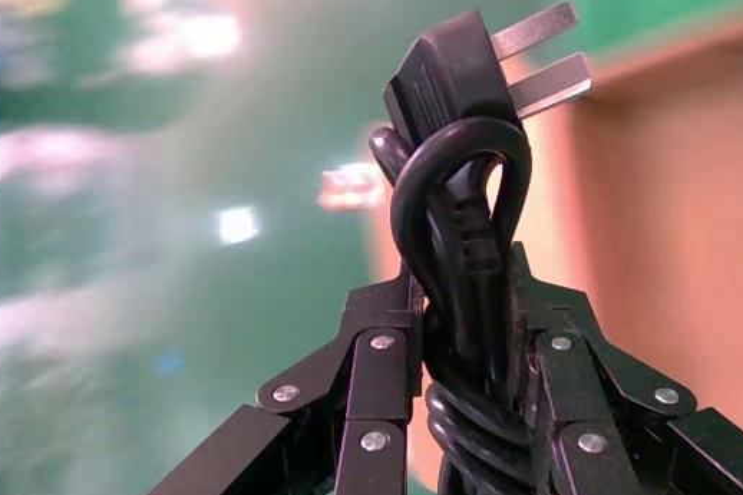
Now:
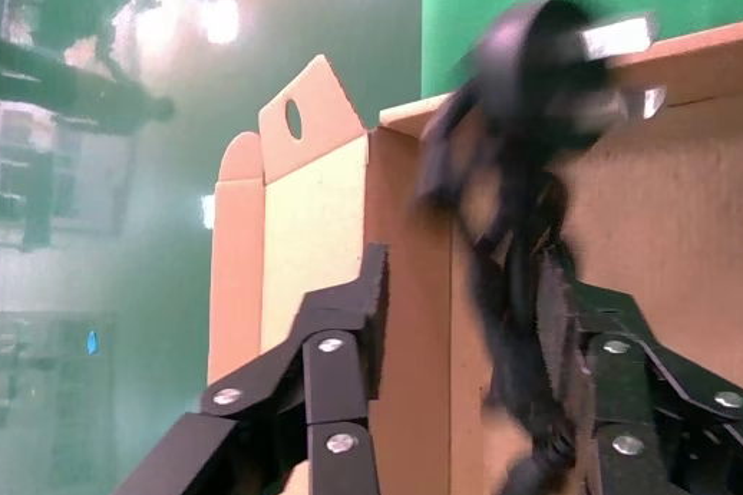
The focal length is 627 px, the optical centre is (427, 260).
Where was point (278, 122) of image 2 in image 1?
hidden
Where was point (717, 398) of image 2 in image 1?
on the gripper
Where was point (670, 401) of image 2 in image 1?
on the gripper
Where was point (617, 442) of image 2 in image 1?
on the gripper
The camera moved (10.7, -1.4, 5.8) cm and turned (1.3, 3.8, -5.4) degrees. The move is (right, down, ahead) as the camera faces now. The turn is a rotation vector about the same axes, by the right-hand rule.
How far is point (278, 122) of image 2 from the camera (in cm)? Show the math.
Same point in image 1: hidden, so can't triangulate
Depth ≈ 38.4 cm
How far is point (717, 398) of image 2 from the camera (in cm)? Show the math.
Same point in image 1: it moves with the camera, so can't triangulate
Depth ≈ 10.9 cm
